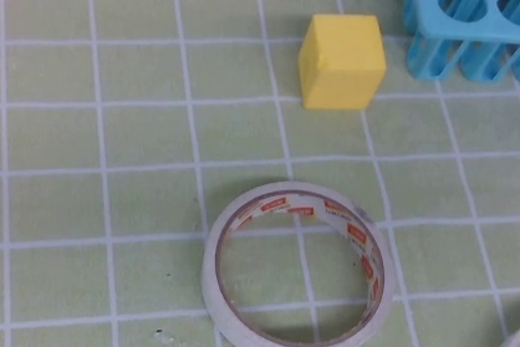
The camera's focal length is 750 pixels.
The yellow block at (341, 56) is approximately 5 cm in width.
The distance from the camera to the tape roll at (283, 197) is 42 cm.
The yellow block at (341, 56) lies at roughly 44 cm from the camera.
